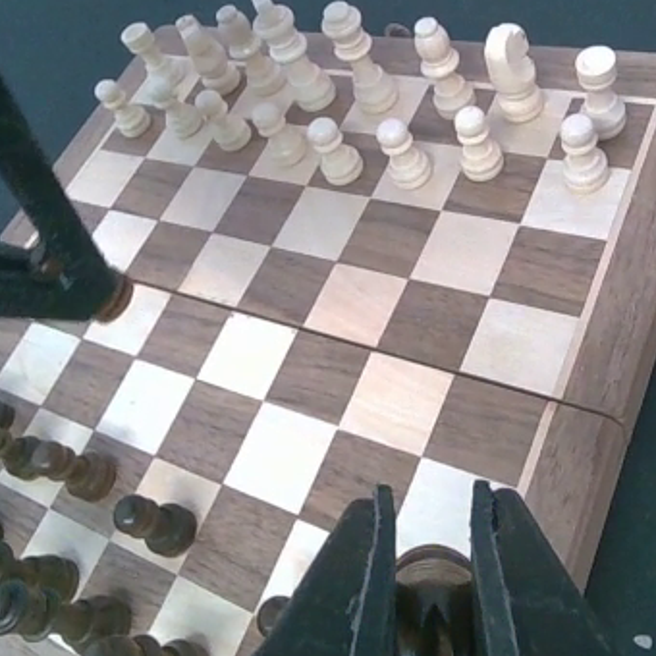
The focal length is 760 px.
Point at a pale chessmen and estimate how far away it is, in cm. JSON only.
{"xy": [595, 60], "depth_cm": 24.8}
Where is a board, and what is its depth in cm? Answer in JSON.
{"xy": [311, 348], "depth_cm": 26.0}
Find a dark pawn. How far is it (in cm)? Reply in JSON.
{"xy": [166, 527], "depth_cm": 22.9}
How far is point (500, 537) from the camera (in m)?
0.077
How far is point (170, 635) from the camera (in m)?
0.223
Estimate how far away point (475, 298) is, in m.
0.250
